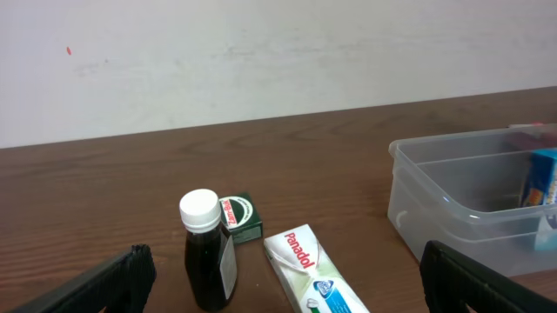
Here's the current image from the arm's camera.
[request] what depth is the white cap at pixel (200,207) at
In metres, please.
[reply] It's about 0.206 m away.
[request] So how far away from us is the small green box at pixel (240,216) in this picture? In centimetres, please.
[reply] I'd say 32.0 cm.
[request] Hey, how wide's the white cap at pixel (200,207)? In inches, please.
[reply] The white cap at pixel (200,207): about 1.1 in.
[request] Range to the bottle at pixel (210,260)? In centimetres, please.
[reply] Estimated at 21.9 cm.
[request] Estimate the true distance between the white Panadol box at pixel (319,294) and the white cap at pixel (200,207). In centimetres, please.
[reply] Straight line: 12.0 cm.
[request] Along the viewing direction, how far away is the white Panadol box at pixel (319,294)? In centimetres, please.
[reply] Around 23.0 cm.
